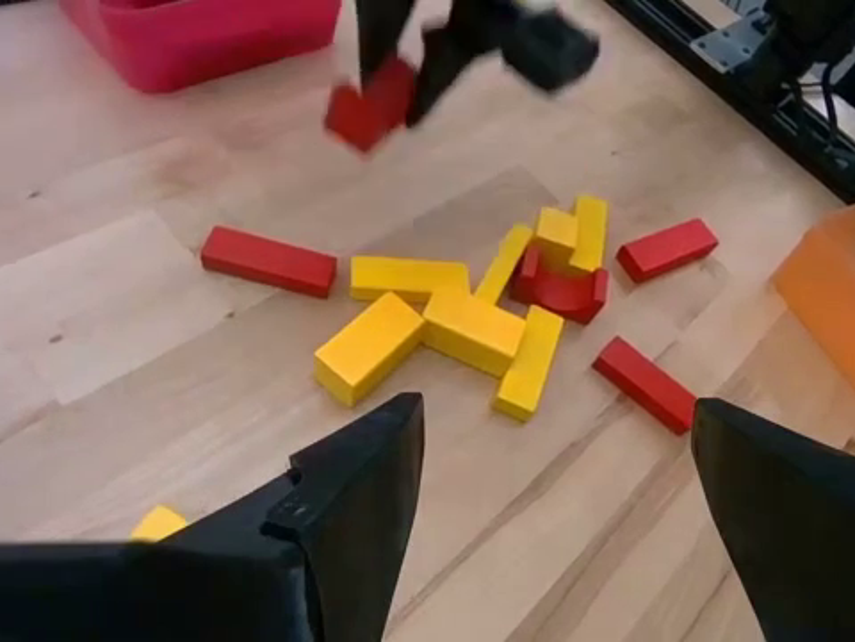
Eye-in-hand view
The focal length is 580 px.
gripper tip distance to the yellow block @ (x=374, y=341) ... 23.1 cm.
sideways alignment to the red block @ (x=259, y=259) ... Left: 15.8 cm.
remaining end effector advance to the red block @ (x=259, y=259) ... 24.1 cm.
